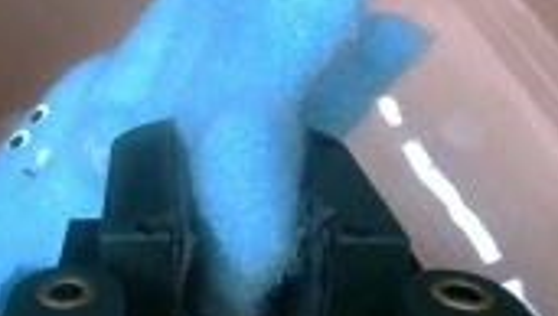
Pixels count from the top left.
Which has the larger depth value, the blue toy located at [230, 70] or the spot at pixel [520, 73]?
a: the spot at pixel [520, 73]
b: the blue toy located at [230, 70]
a
Judge whether the spot at pixel [523, 272] lies more than 0.1 metres away from the camera.
a: Yes
b: No
a
From where this photo was taken, how far away is the spot at pixel [507, 258]?
a: 0.126 metres
b: 0.256 metres
b
Work out how much farther the spot at pixel [481, 14] lies from the camera than the spot at pixel [194, 206] does.
a: 0.358 metres
b: 0.209 metres
b
Give me the depth of the spot at pixel [37, 180].
a: 0.226 metres
b: 0.112 metres
b
How far is it from the spot at pixel [520, 73] over to the blue toy located at [230, 70]?
a: 0.062 metres
b: 0.212 metres
c: 0.114 metres
b
